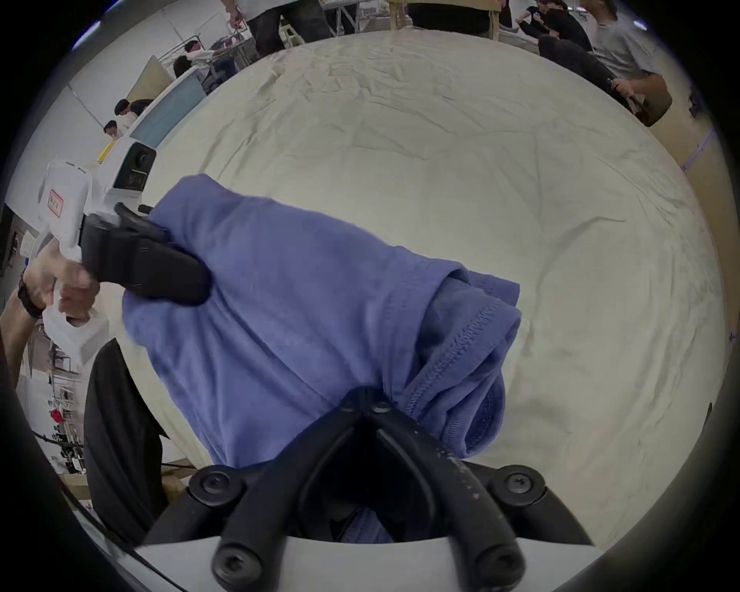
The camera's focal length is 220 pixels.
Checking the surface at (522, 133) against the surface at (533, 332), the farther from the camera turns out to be the surface at (522, 133).
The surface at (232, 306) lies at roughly 0.125 m from the camera.
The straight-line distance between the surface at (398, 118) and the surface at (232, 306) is 0.209 m.
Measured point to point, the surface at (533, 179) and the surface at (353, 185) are 0.139 m apart.
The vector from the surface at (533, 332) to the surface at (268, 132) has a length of 0.313 m.
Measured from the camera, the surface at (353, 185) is 0.142 m away.
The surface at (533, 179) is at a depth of 0.121 m.
